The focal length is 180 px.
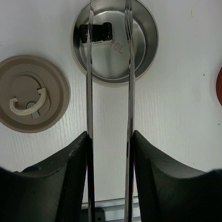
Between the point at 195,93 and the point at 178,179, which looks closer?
the point at 178,179

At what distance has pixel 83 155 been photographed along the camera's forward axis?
0.112 metres

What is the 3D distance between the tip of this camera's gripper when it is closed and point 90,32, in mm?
141

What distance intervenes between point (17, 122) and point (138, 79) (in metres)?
0.200

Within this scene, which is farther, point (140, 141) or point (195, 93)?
point (195, 93)

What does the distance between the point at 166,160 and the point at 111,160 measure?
0.236 meters

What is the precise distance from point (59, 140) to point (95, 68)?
5.14 inches

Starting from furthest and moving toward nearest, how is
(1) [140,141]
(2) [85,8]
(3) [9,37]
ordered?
1. (3) [9,37]
2. (2) [85,8]
3. (1) [140,141]

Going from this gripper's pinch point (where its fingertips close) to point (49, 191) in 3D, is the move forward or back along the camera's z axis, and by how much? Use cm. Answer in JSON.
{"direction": "back", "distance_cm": 9.6}

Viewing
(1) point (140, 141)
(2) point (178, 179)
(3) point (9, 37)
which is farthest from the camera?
(3) point (9, 37)

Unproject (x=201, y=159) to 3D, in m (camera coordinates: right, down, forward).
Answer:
(0.163, 0.087, 0.326)

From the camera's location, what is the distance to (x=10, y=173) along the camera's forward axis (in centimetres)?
4.0

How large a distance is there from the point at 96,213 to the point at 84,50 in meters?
0.277

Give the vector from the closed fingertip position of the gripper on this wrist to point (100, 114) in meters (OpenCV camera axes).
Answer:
(-0.016, -0.014, 0.147)

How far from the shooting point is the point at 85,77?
28.1cm

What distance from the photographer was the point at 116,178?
0.319 meters

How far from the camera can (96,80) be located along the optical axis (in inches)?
10.31

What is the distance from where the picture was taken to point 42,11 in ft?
0.855

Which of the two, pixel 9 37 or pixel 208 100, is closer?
pixel 9 37

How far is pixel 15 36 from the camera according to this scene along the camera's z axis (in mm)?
264

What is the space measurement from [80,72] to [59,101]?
0.055m

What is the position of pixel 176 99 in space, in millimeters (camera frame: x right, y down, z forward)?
(110, -20, 301)

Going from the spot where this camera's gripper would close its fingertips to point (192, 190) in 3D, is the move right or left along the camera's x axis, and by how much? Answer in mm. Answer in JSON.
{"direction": "right", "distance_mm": 21}

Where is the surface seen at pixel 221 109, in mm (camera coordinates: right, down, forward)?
(191, -3, 311)

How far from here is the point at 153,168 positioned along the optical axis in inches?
2.93

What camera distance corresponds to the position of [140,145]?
4.25 inches

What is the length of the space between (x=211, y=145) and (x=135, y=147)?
26.3cm
